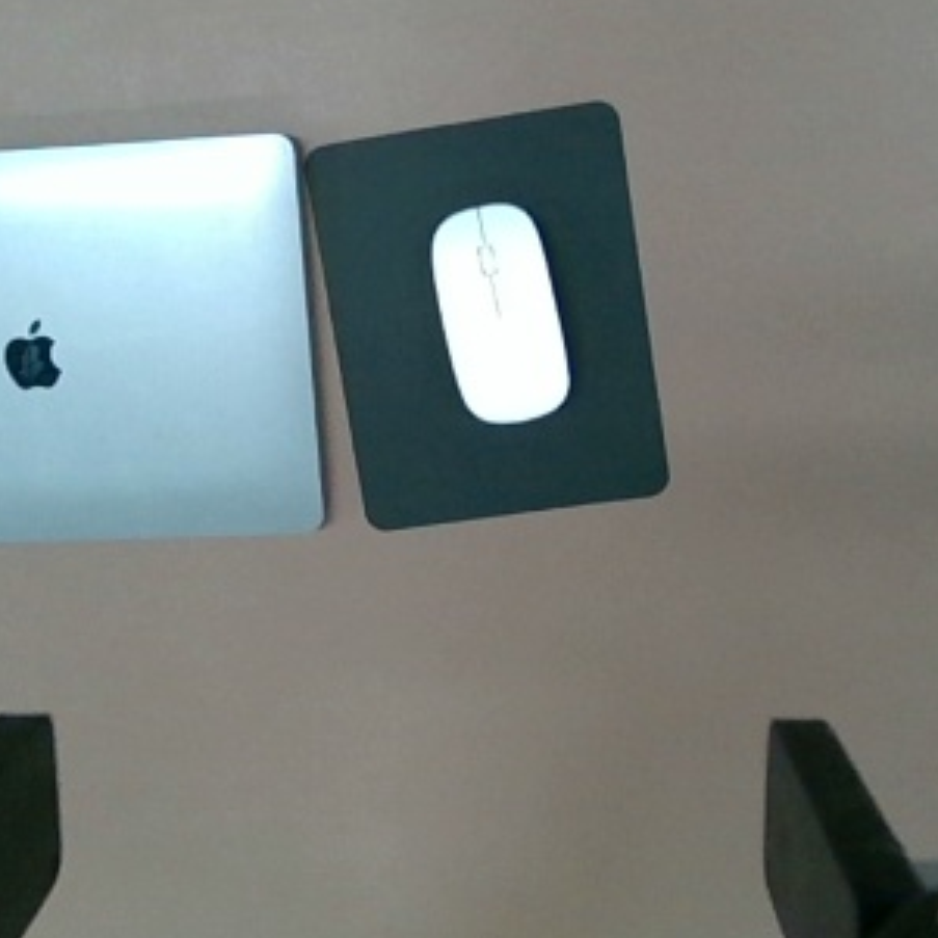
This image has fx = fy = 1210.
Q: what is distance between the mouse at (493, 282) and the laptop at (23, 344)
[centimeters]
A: around 25.5 centimeters
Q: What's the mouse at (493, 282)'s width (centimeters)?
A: around 5.7 centimeters
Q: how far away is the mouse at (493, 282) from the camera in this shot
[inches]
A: around 24.2 inches
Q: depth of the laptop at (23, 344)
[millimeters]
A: around 643 millimeters
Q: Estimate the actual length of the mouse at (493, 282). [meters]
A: around 0.114 meters
